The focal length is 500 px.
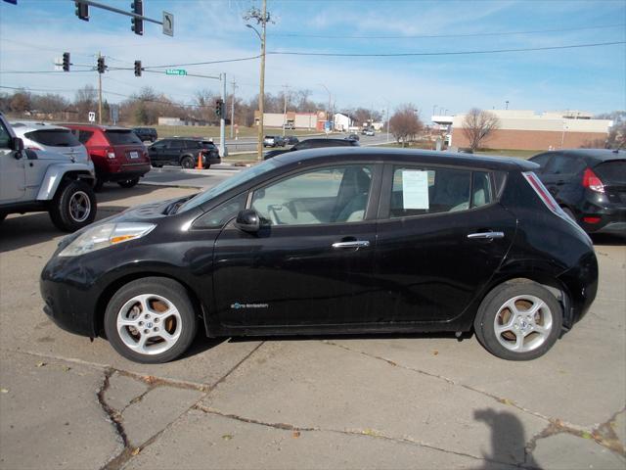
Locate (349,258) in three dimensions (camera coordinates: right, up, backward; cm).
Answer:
(26, -17, -358)

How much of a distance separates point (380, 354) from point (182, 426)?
5.33 ft

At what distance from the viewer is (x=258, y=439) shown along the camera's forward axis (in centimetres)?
282

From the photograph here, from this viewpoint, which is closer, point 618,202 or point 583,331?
point 583,331

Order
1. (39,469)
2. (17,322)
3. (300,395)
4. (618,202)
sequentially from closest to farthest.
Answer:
(39,469)
(300,395)
(17,322)
(618,202)

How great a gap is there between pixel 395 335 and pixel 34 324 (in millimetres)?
3136

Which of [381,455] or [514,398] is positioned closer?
[381,455]

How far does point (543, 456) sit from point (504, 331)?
4.06 feet

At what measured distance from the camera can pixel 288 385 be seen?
3412 millimetres

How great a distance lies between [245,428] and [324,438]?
47cm

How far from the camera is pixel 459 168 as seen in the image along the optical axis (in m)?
3.85

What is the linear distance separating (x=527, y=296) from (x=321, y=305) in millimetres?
1596

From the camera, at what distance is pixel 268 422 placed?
2.98m

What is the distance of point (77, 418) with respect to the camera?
2.99 meters

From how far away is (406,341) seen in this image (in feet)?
13.6

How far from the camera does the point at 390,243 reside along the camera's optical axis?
362 cm

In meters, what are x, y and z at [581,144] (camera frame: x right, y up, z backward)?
(40.65, 13.70, -75.25)

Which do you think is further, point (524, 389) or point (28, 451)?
point (524, 389)

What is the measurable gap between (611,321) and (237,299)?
368 cm

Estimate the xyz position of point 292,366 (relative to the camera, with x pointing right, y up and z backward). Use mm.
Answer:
(-148, -970, -3666)

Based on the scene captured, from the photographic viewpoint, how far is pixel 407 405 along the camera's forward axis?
3.21 meters

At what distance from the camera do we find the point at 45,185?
304 inches

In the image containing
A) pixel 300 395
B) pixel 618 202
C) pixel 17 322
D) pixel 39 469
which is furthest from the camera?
pixel 618 202
